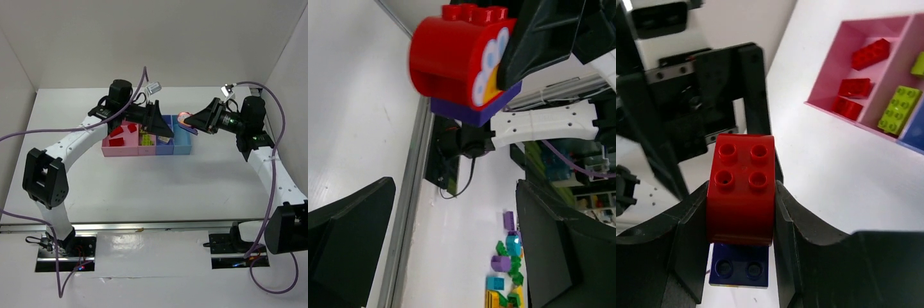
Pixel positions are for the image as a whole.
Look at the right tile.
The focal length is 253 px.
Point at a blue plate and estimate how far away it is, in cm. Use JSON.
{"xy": [737, 271], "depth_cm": 13.0}
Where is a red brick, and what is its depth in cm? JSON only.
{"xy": [740, 186], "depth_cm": 11.8}
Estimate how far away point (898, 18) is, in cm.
36.1
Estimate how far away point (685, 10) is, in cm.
19.0
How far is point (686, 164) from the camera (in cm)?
90.1
